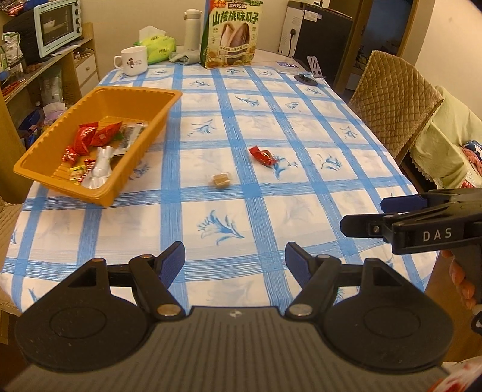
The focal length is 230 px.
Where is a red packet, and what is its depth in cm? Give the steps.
Position in the image: (263, 157)
Opposite edges: (253, 146), (272, 165)
Apparent size = √((272 − 253)² + (165 − 146)²) = 27 px
Actual size ≈ 4.6 cm
Distance = focal length × actual size / apparent size = 230 × 4.6 / 27 = 39.2 cm
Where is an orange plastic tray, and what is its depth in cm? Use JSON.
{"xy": [106, 105], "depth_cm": 40.5}
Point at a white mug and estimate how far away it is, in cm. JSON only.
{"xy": [134, 56], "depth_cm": 52.9}
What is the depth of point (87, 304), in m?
0.053
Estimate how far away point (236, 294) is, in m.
0.231
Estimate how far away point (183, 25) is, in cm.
105.3
